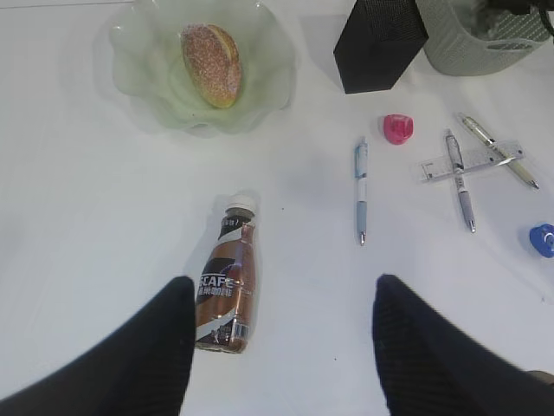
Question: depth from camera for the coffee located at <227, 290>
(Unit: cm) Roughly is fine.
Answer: 42 cm

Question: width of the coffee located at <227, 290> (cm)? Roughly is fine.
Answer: 6 cm

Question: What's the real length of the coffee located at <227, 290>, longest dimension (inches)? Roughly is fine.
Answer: 6 in

